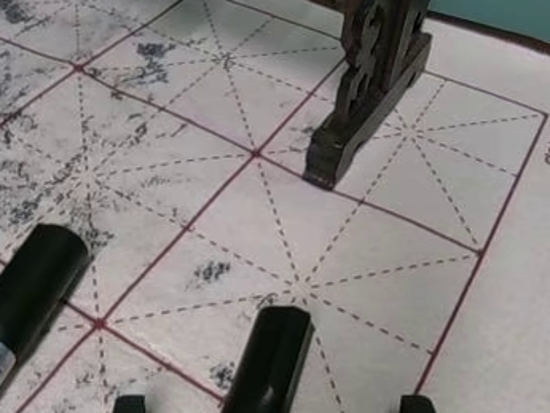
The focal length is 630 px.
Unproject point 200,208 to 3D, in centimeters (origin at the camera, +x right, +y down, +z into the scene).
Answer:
(-2.9, 0.1, 24.3)

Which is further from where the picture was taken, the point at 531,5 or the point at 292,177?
the point at 531,5

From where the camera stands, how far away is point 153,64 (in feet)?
0.999

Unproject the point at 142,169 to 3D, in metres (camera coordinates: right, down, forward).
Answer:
(-0.054, -0.015, 0.255)

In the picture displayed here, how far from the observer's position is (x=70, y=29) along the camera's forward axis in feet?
1.051

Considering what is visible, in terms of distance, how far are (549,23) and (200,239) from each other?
22.7 cm

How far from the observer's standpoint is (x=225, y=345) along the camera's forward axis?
0.669 feet

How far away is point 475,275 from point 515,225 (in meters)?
0.033

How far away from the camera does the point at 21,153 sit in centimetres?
25.7

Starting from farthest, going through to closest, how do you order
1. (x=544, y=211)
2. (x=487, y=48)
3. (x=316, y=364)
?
(x=487, y=48) > (x=544, y=211) > (x=316, y=364)

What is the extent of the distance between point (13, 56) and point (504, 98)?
238 mm

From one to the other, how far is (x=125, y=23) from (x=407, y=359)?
0.226m

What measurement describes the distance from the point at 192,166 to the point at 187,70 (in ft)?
0.217

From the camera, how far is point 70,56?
0.998 feet

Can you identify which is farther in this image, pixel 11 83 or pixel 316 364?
pixel 11 83

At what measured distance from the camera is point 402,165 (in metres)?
0.268

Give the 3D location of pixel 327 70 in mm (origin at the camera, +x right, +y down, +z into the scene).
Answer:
(25, -66, 309)

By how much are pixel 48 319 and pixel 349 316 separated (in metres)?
0.101

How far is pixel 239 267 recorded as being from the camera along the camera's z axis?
0.739ft

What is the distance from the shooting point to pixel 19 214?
0.235m

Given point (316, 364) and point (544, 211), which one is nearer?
point (316, 364)

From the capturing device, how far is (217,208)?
24.4 centimetres

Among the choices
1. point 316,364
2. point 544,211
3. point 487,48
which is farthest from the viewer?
point 487,48
